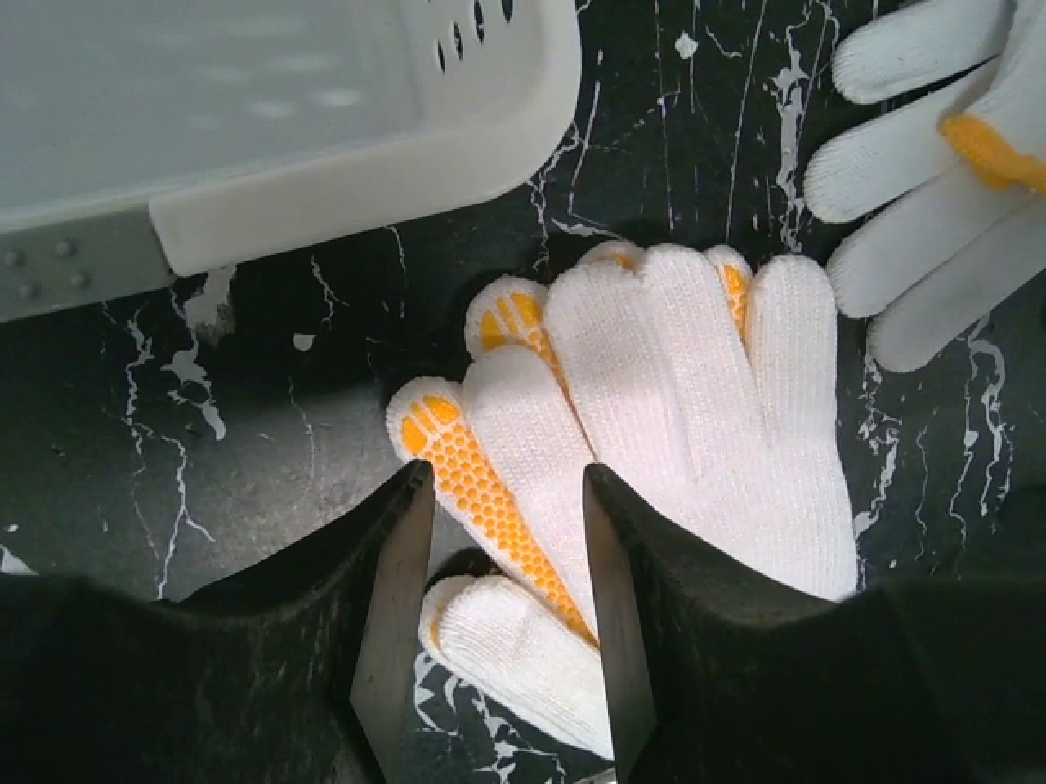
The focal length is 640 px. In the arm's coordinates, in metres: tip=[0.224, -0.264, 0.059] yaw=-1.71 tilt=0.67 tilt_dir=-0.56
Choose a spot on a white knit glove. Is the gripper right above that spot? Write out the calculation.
White knit glove: pixel (623, 368)
Spot straight below the gripper: (470, 430)
Offset right in the picture: about 0.044 m
Offset up in the picture: about 0.016 m
Picture right, in the arm's axes = (cos(yaw), sin(yaw)) = (cos(-1.71), sin(-1.71)) = (-0.139, -0.990)
Picture up, in the arm's axes = (-sin(yaw), cos(yaw)) = (0.990, -0.139)
Move = offset right * picture right + offset up * picture up = 0.044 * (-0.139, -0.990) + 0.016 * (0.990, -0.139) = (0.010, -0.046) m
Goal = tip + move = (0.224, -0.264) + (0.010, -0.046) = (0.234, -0.310) m
Distance to move = sqrt(0.010^2 + (-0.046)^2) = 0.047 m
Lined up (within 0.02 m)? 0.047 >= 0.02, so no
